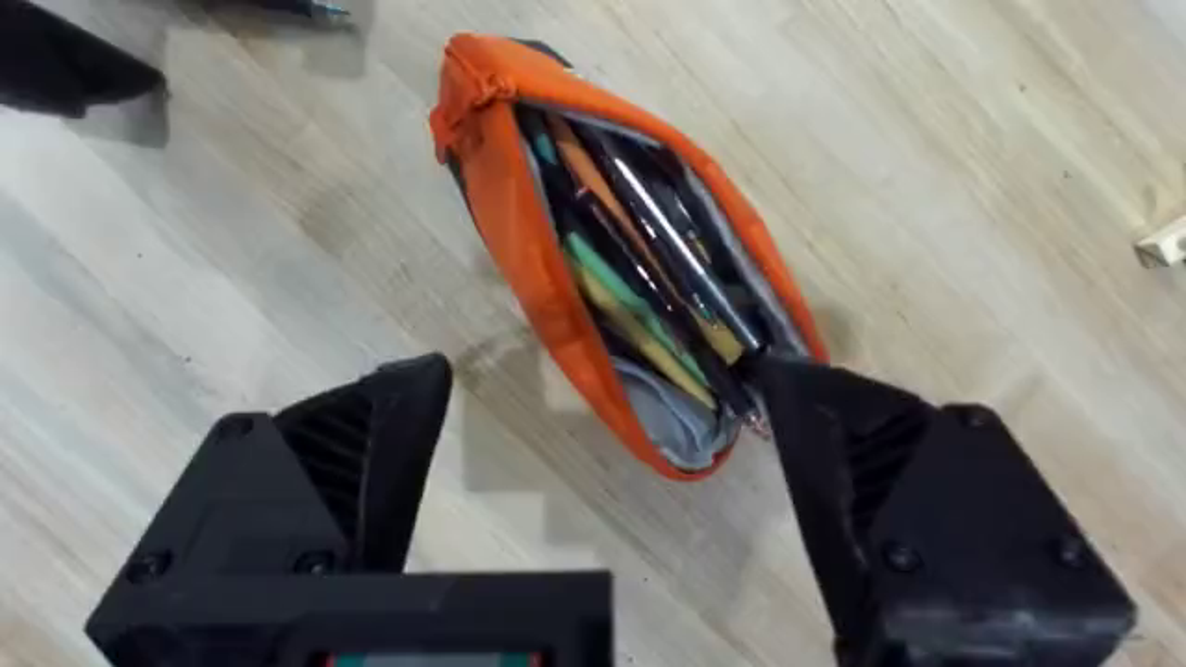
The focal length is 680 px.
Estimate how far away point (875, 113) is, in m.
0.368
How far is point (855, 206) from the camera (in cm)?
36.8
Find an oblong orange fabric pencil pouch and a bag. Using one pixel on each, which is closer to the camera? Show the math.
Oblong orange fabric pencil pouch: at (623, 230), depth ≈ 32.0 cm
Bag: at (508, 80), depth ≈ 26.3 cm
Depths: 26.3 < 32.0
Closer: bag
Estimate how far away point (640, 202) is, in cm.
32.1
